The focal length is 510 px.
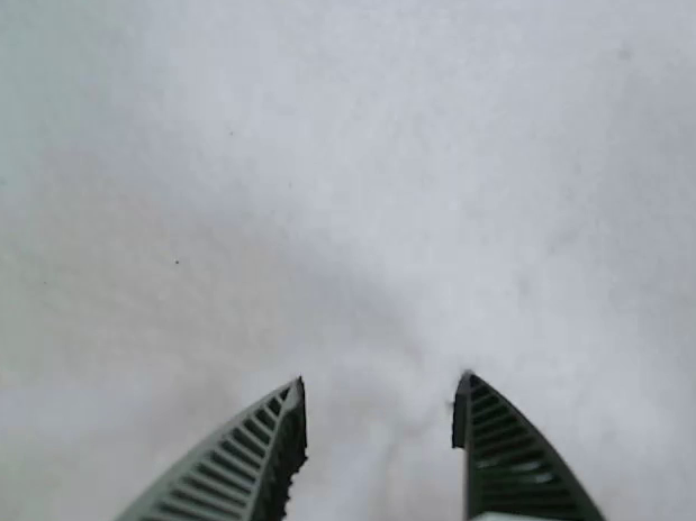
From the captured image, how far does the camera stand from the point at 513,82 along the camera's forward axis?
145 mm

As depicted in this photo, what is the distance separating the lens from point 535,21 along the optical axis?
146 millimetres

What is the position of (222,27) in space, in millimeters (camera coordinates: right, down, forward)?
(-34, -64, 141)

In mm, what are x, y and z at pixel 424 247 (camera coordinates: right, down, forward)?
(22, -4, 144)

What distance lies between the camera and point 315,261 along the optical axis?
0.467 feet

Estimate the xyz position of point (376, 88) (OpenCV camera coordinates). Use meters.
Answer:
(0.008, -0.048, 0.143)

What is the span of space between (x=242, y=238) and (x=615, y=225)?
10.7cm

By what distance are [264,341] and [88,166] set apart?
68 mm

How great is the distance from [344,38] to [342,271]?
0.213ft

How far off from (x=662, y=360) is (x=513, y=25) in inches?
4.18

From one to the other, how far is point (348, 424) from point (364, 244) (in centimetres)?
5.2

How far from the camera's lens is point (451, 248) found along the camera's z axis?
14.5 cm

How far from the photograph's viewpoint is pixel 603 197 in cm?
14.7

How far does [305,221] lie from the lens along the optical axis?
0.467ft

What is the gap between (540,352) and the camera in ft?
0.48

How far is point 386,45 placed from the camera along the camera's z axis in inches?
5.65

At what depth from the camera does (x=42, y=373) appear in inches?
5.52

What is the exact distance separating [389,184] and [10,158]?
0.10 metres
